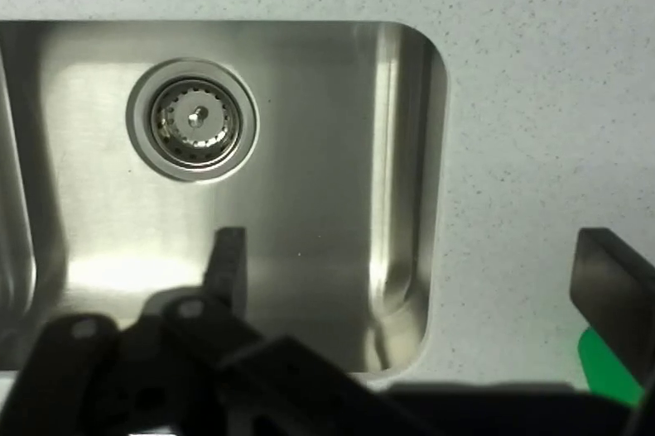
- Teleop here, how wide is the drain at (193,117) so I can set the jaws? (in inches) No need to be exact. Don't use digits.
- five inches
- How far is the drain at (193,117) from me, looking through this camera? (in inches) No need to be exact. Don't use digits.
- twenty-three inches
